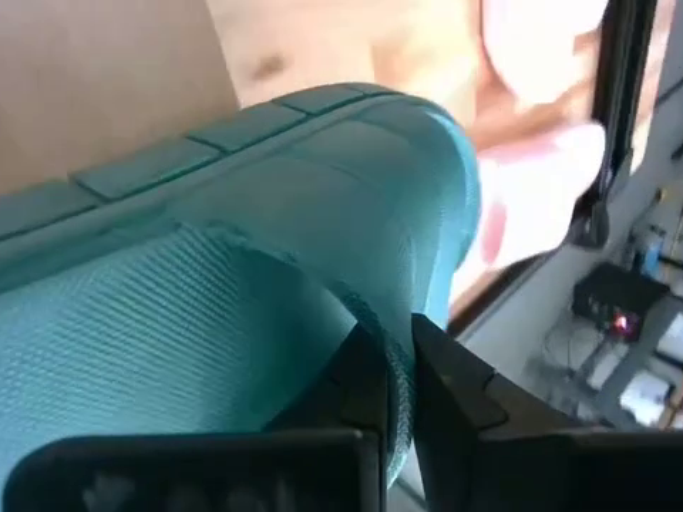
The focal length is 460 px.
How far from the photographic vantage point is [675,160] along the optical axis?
3.70 metres

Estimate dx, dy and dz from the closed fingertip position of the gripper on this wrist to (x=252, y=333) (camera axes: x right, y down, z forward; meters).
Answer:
(-0.037, 0.002, 0.010)

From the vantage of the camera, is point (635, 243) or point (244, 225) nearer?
point (244, 225)

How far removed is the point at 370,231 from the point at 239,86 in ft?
0.53

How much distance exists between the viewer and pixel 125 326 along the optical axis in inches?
3.86

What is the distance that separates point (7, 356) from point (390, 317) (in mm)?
71

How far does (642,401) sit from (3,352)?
358.7 cm

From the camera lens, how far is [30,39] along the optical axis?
0.413 ft

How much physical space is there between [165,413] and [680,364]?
3.83 m

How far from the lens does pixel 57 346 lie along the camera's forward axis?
0.302 ft

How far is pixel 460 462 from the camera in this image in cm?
6.3

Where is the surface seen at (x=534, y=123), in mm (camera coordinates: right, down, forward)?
(177, -122, 417)

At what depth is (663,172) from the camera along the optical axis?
364.0 centimetres

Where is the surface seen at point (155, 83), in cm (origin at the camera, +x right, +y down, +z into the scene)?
(-5.9, -5.5, 15.0)

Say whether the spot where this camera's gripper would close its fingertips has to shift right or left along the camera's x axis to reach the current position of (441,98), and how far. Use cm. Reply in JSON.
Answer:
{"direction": "right", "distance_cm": 5.6}

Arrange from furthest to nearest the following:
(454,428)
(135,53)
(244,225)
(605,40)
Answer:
(605,40) > (135,53) > (244,225) > (454,428)

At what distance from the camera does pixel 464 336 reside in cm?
44.1

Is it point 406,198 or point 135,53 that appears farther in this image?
point 135,53

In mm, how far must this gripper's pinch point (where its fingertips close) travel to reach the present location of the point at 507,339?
2920

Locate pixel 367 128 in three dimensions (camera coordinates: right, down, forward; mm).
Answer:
(7, -33, 119)

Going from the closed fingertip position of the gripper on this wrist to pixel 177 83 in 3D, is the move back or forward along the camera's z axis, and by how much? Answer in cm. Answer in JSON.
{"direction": "forward", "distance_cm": 4.5}

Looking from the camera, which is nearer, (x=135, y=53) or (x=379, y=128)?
(x=379, y=128)

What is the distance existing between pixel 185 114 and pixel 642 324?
3.54 metres

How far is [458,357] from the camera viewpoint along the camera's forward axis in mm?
80

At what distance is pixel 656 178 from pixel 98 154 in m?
4.31

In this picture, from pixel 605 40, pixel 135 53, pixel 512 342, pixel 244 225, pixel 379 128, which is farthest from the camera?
pixel 512 342

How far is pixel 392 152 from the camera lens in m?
0.11
